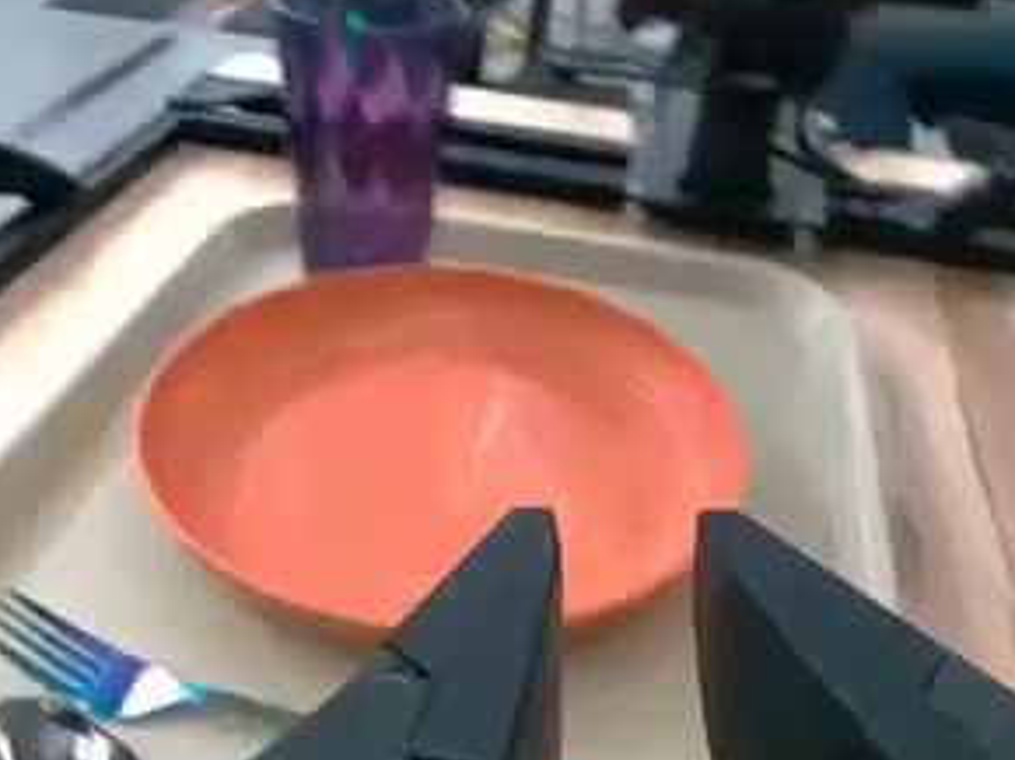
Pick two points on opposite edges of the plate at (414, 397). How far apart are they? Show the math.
True size: about 24.3 cm
Edge pixels: (141, 458), (739, 437)
Size in pixels = sqrt((739 - 141)^2 + (458 - 437)^2) = 598 px
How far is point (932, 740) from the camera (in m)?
0.06
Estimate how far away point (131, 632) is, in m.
0.40
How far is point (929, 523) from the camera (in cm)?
48.9
